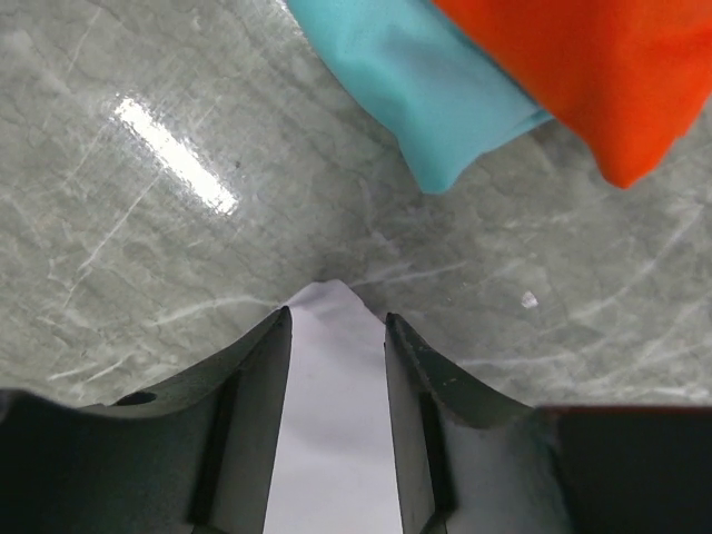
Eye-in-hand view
Between pixel <435, 391> and pixel <75, 102>, the nearer to the camera turns out to be pixel <435, 391>.
Seen from the camera, pixel <504, 379> lies at a depth of twenty centimetres.
Pixel <146, 177> appears at a camera distance of sixteen centimetres.
The segment joining pixel <236, 326> and pixel <146, 177> has a length of seven centimetres.
The distance between the lens and pixel <236, 326> is eighteen centimetres.
